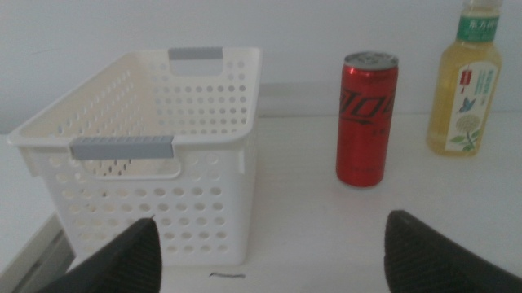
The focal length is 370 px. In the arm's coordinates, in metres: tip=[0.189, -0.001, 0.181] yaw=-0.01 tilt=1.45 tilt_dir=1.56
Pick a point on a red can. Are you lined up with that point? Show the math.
Red can: pixel (370, 68)
Where the gripper would land if lowered vertically: below the picture
Error right in the picture ≈ 0.101 m
Error up in the picture ≈ 0.254 m
Picture right, in the arm's axes = (cos(yaw), sin(yaw)) = (cos(-0.01), sin(-0.01)) = (1.000, -0.010)
Picture up, in the arm's axes = (-sin(yaw), cos(yaw)) = (0.010, 1.000)
Move = error right × picture right + error up × picture up = 0.101 × (1.000, -0.010) + 0.254 × (0.010, 1.000) = (0.104, 0.253) m
Goal = tip + move = (0.189, -0.001) + (0.104, 0.253) = (0.293, 0.252) m
Distance to move = √(0.104² + 0.253²) = 0.274 m
Lined up (within 0.02 m)? 0.274 ≥ 0.02, so no
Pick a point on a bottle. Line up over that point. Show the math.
Bottle: pixel (470, 65)
Where the gripper would land if lowered vertically: below the picture
Error right in the picture ≈ 0.231 m
Error up in the picture ≈ 0.315 m
Picture right, in the arm's axes = (cos(yaw), sin(yaw)) = (cos(-0.01), sin(-0.01)) = (1.000, -0.010)
Picture up, in the arm's axes = (-sin(yaw), cos(yaw)) = (0.010, 1.000)
Move = error right × picture right + error up × picture up = 0.231 × (1.000, -0.010) + 0.315 × (0.010, 1.000) = (0.234, 0.313) m
Goal = tip + move = (0.189, -0.001) + (0.234, 0.313) = (0.423, 0.312) m
Distance to move = √(0.234² + 0.313²) = 0.391 m
Lined up to begin with (within 0.02 m)? 0.391 ≥ 0.02, so no
